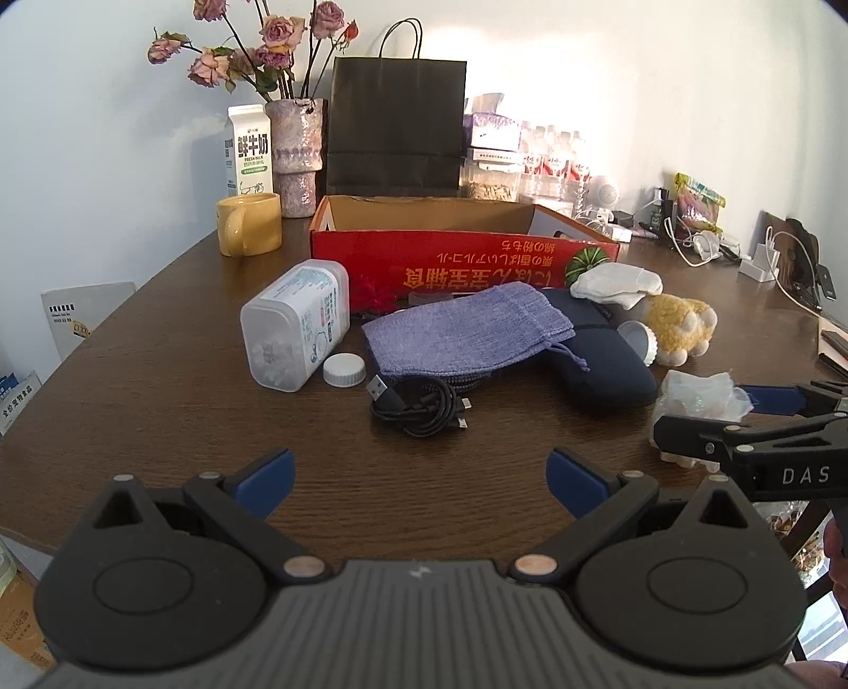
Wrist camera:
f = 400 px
1. Tell me the width of the white cap near [343, 369] in the real world. Use centimeters. Reply in plain English.
Best guess: 2.8 cm.
2. camera to the yellow mug distance pls
Use centimeters. Reply in plain English.
Roughly 46.8 cm from the viewpoint.
3. Which one is closer up, the red cardboard box near [396, 247] or the yellow plush toy? Reply in plain English.
Should be the yellow plush toy.
4. What is the depth value of the white cap near [343, 369], in centimeters? Reply in plain English.
The camera is 26.0 cm from the white cap near [343, 369].
